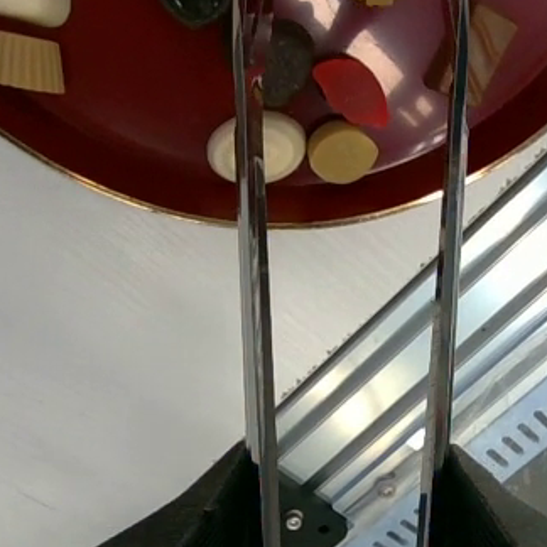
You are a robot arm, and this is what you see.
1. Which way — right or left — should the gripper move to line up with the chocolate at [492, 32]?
right
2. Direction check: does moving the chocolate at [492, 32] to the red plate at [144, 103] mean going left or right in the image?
left
